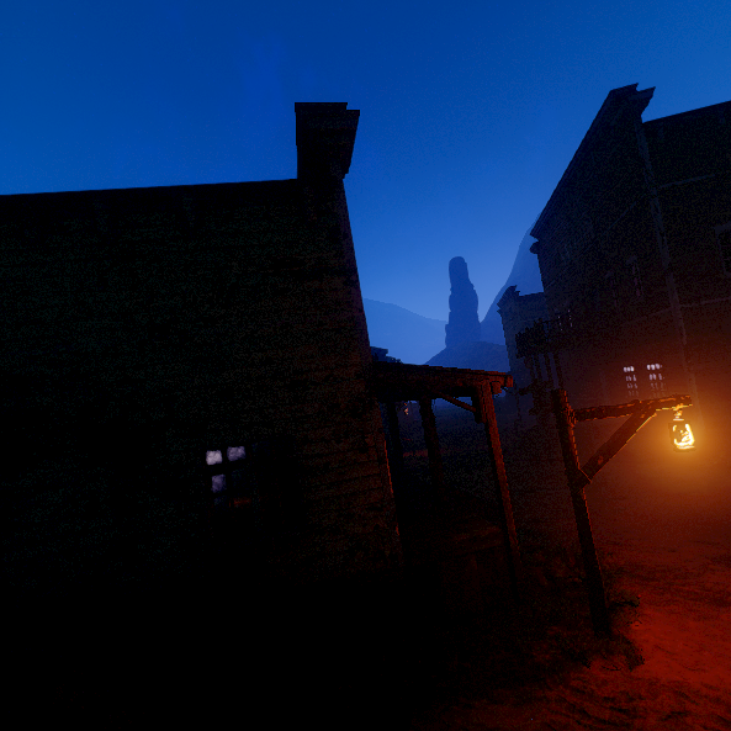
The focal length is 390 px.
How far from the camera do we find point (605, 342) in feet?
59.6

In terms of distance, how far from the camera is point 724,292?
485 inches

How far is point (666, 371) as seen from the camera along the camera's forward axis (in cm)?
1359

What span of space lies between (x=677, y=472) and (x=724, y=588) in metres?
7.00

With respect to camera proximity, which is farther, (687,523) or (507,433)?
(507,433)

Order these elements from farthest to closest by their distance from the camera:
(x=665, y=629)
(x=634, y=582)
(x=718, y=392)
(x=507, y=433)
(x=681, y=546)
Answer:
1. (x=507, y=433)
2. (x=718, y=392)
3. (x=681, y=546)
4. (x=634, y=582)
5. (x=665, y=629)

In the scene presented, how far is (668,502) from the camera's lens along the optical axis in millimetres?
9463

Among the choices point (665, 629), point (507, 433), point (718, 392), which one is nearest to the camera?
point (665, 629)

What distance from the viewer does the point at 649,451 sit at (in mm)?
14120

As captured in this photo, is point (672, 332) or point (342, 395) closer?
point (342, 395)

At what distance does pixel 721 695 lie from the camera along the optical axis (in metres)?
3.97

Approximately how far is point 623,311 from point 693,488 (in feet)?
27.5

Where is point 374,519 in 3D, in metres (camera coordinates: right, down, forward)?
(0.15, 2.39, 6.02)

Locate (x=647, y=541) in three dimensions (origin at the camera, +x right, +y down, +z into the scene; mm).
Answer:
(5653, 3532, 7636)

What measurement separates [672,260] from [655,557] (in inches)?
398

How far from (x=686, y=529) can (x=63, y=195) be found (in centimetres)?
1245

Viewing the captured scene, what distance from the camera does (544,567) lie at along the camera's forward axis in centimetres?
676

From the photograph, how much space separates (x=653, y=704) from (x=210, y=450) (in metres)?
6.17

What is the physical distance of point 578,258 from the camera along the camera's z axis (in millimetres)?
19787

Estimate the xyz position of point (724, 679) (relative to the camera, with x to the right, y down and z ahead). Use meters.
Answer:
(3.97, 3.48, 4.17)

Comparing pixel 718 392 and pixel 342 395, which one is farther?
pixel 718 392

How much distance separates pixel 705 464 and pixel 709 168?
9448 millimetres

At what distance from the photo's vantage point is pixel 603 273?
1732 centimetres
